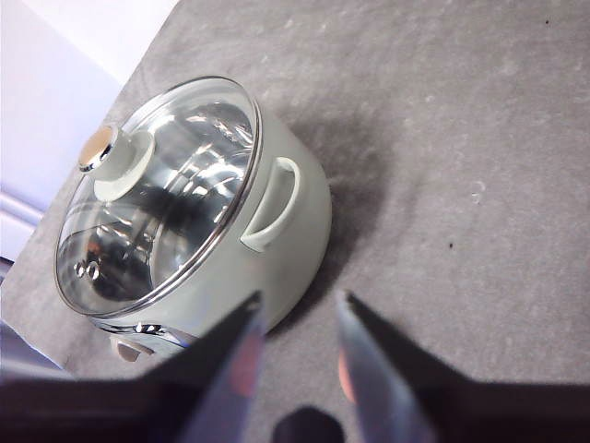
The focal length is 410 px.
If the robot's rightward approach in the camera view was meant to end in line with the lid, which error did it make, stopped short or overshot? Overshot
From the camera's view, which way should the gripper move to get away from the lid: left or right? Right
